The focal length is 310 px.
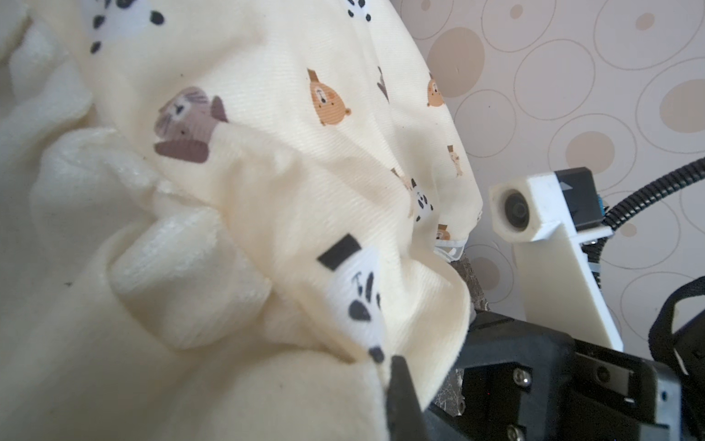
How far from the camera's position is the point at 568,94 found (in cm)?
40.7

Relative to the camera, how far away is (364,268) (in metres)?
0.087

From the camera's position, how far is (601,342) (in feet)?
0.442

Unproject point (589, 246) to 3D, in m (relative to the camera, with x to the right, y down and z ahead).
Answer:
(0.119, 0.012, 0.144)

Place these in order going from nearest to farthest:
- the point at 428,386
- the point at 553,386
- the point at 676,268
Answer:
the point at 428,386
the point at 553,386
the point at 676,268

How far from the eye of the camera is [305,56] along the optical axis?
0.496ft

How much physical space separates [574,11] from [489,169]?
236 mm

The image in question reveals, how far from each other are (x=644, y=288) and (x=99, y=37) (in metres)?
0.600

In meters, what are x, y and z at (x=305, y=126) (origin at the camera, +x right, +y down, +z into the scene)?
(-0.019, -0.037, 0.127)

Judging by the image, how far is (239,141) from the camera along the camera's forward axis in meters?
0.103

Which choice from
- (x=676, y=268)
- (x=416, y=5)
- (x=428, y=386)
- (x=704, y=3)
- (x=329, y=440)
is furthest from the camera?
(x=416, y=5)

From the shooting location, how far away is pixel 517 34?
0.431m

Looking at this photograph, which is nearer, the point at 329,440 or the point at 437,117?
the point at 329,440

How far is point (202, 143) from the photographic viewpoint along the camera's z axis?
10.0 centimetres

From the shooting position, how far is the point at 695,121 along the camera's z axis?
33.1cm

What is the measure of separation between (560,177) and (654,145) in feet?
1.187

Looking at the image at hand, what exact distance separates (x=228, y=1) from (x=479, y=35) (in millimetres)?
467

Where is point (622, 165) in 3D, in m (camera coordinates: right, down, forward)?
(0.372, -0.071, 0.387)

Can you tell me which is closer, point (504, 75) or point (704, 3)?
point (704, 3)

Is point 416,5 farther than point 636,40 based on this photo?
Yes

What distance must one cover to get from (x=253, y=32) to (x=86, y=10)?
0.185ft

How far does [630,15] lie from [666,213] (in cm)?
24.4

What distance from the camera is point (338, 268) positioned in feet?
0.277
